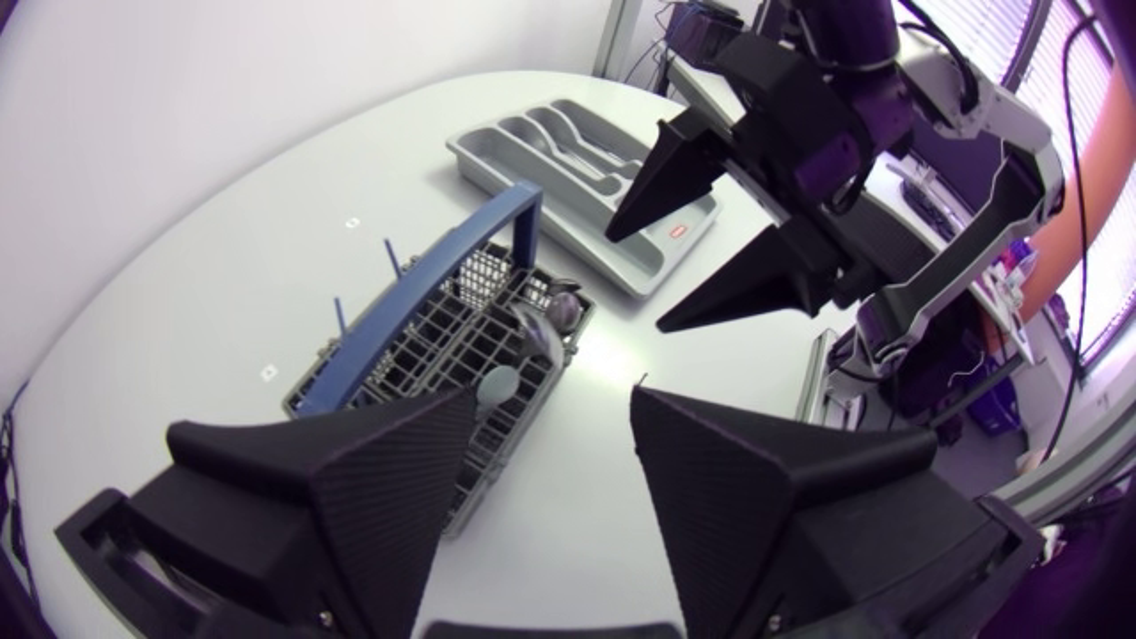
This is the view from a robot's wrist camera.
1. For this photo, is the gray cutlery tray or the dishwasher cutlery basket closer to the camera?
The dishwasher cutlery basket.
